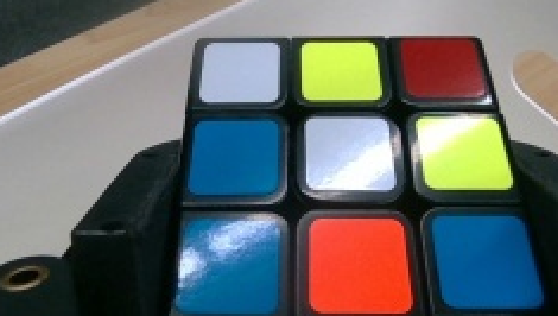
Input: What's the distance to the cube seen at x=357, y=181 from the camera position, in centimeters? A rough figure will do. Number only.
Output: 8
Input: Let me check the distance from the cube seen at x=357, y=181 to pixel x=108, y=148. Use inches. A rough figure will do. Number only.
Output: 4
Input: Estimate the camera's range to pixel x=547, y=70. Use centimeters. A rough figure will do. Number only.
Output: 36
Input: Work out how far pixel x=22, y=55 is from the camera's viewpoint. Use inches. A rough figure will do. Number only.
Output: 47
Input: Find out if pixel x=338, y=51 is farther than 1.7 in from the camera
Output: Yep
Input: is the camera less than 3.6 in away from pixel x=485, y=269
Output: Yep
